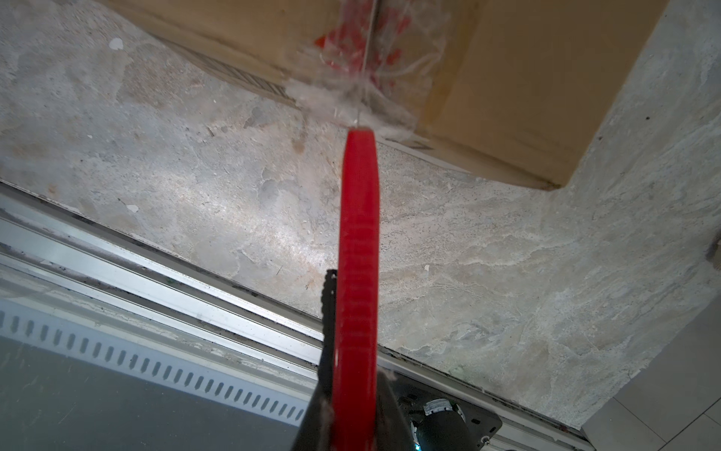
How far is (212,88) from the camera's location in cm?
19.3

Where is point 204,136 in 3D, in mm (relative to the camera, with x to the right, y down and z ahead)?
(-115, -81, 203)

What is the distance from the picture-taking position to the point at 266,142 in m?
0.210

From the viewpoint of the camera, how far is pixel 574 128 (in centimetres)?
10.7

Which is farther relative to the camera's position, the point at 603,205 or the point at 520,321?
the point at 520,321

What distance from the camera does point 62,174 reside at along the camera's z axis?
0.201 meters

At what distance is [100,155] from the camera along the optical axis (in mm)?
200

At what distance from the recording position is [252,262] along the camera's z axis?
0.244 metres

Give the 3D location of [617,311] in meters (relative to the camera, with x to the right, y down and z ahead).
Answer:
(0.344, 0.078, 0.321)

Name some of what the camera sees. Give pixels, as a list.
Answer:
- red-handled cutter [359, 233]

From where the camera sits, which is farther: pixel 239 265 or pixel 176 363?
pixel 176 363

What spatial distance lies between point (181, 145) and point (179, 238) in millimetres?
76

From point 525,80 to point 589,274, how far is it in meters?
0.304

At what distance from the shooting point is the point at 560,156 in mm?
111

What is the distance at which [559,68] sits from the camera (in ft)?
0.326

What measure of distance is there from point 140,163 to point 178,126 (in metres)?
0.043

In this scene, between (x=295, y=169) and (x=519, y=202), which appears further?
(x=519, y=202)

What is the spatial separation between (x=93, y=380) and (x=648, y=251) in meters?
0.625
